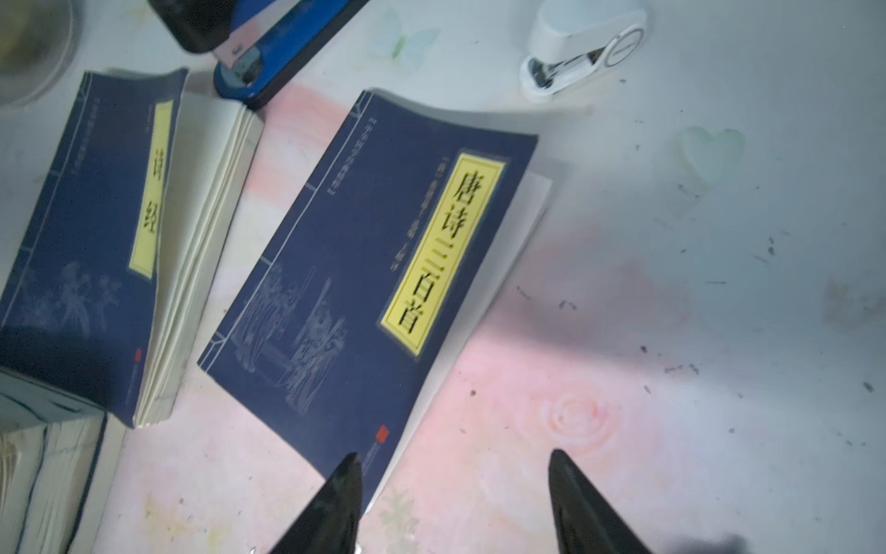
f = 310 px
After a 180-degree roll of the camera about its lens axis, is the book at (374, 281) pictured to the left or right of the white stapler?
right
With zero at the image's left edge, would a horizontal ruler reading at the white stapler exceed one at the book?
yes
